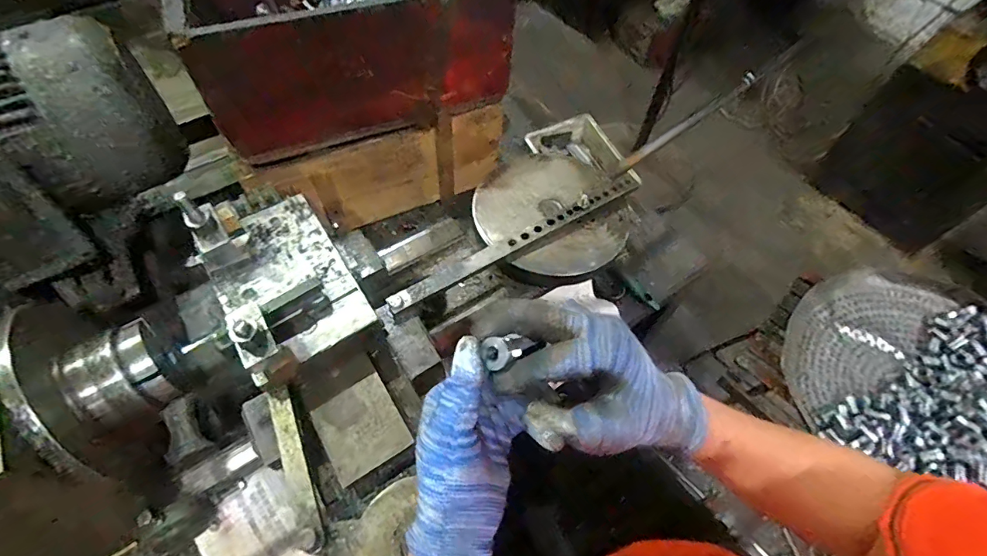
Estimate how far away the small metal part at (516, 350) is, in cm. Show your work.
Edges: (489, 371), (541, 342)
Actual span ~ 3.9 cm
Span in pixels = sqrt((541 - 489)**2 + (371 - 342)**2) = 60 px
Focal length ~ 460 px
Distance = focal length * actual span / span in pixels = 460 * 3.9 / 60 = 29.9 cm
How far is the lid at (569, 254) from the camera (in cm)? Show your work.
Edges: (474, 226), (627, 226)
Actual span ~ 18.6 cm
Span in pixels = 627 - 474 = 153 px
Distance = focal length * actual span / span in pixels = 460 * 18.6 / 153 = 55.9 cm
